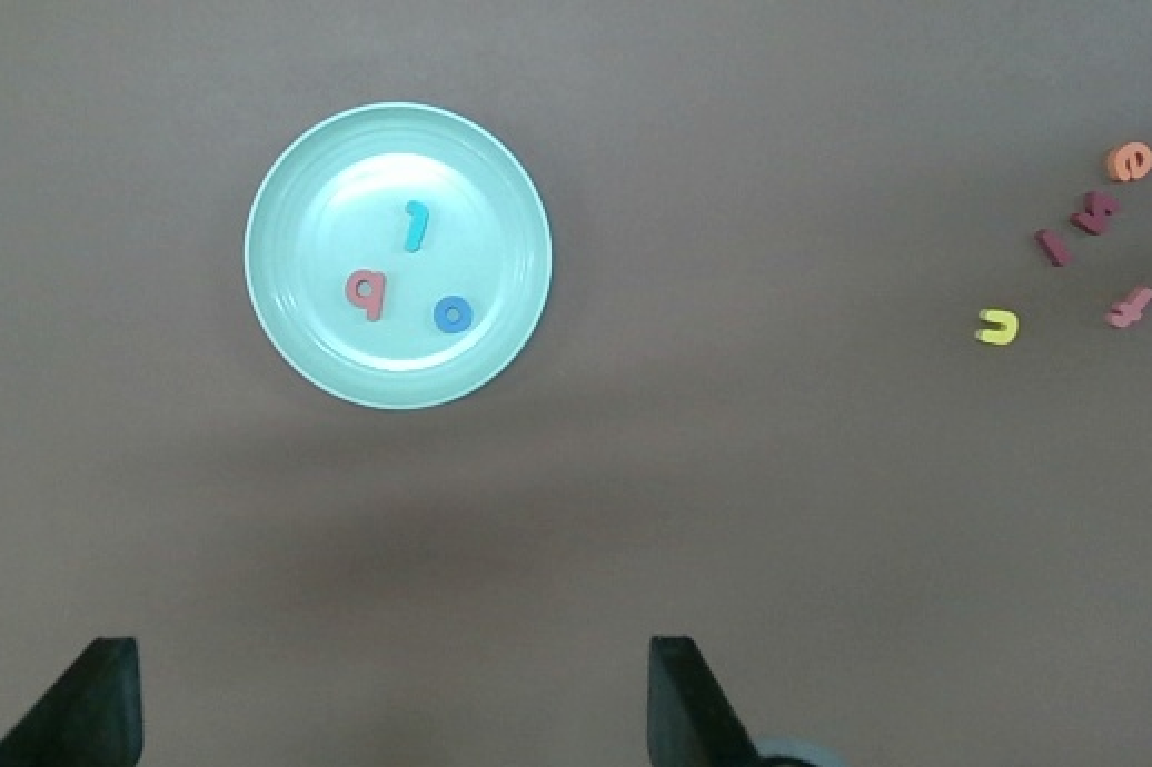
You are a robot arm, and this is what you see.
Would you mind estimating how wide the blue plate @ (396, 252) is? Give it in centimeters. About 19.7 cm.
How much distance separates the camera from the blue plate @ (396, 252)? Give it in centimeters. About 57.4 cm.
